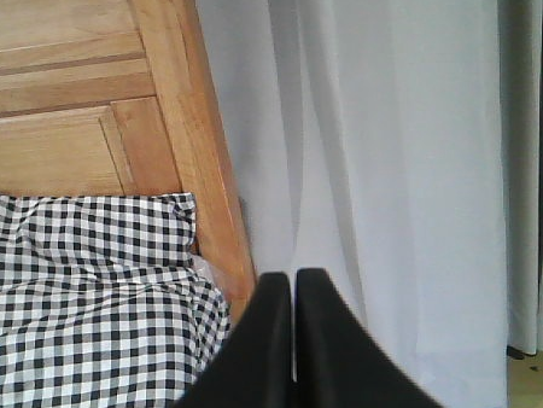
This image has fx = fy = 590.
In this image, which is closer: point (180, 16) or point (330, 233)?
point (180, 16)

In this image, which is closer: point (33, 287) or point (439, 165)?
point (33, 287)

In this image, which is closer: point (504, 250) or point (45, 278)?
point (45, 278)

